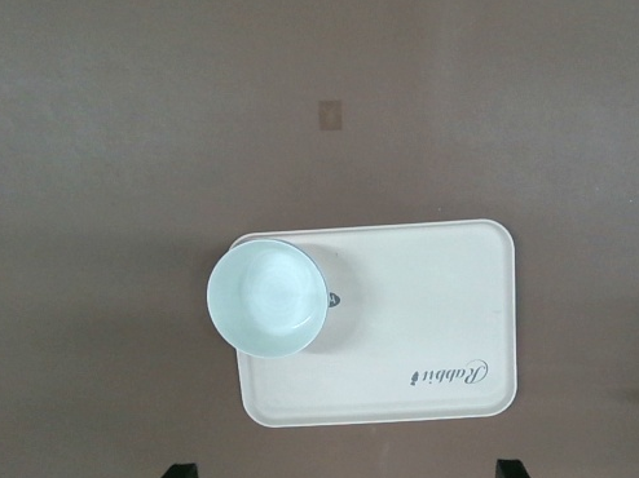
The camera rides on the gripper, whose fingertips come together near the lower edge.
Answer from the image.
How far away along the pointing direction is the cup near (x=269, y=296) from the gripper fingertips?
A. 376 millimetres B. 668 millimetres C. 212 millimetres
A. 376 millimetres
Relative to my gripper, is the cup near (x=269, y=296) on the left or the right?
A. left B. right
A. left
